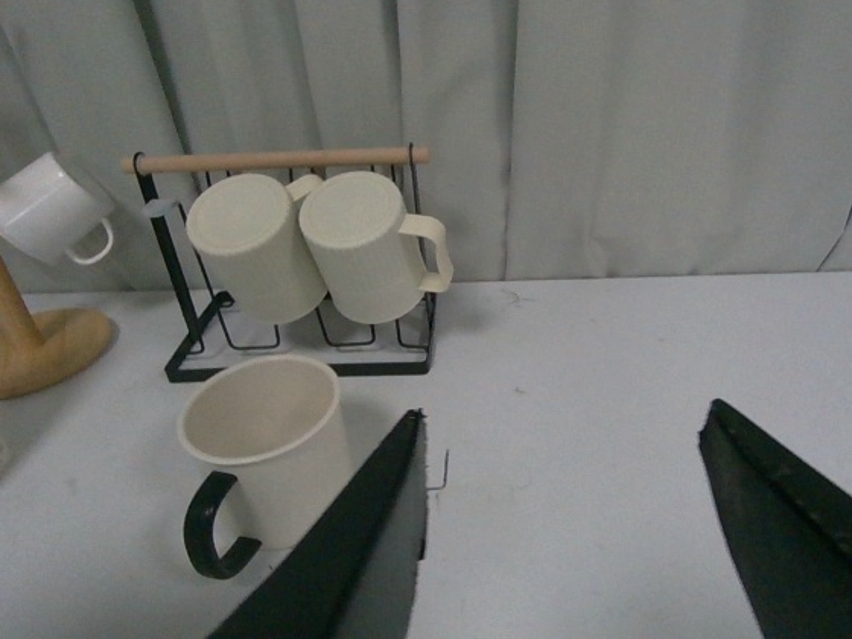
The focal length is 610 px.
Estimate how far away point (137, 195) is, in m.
0.562
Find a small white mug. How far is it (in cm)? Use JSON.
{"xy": [49, 212], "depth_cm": 48.6}
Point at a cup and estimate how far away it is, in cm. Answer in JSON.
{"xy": [359, 232], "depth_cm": 42.0}
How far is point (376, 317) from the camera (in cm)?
48.3
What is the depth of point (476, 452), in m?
0.441
